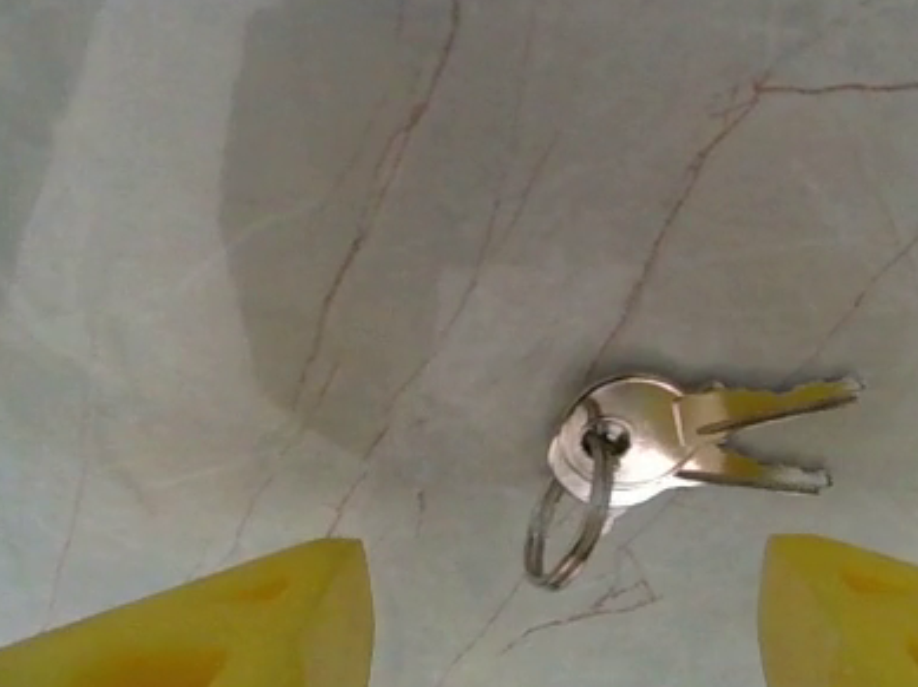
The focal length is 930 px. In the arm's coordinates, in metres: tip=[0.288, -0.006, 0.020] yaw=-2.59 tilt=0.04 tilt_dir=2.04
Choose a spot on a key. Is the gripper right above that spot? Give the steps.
Key: pixel (640, 437)
Where the gripper would land: (562, 505)
Offset right in the image ~ 0.008 m
Offset up in the image ~ 0.011 m
Image right, in the arm's axes = (cos(yaw), sin(yaw)) = (cos(-2.59), sin(-2.59)) = (-0.852, -0.524)
Image up, in the arm's axes = (-sin(yaw), cos(yaw)) = (0.524, -0.852)
Move = offset right * image right + offset up * image up = 0.008 * (-0.852, -0.524) + 0.011 * (0.524, -0.852) = (-0.001, -0.014) m
New position = tip + move = (0.288, -0.006) + (-0.001, -0.014) = (0.287, -0.020) m
Distance to move = sqrt((-0.001)**2 + (-0.014)**2) = 0.014 m
Lined up (within 0.02 m)? 0.014 < 0.02, so yes
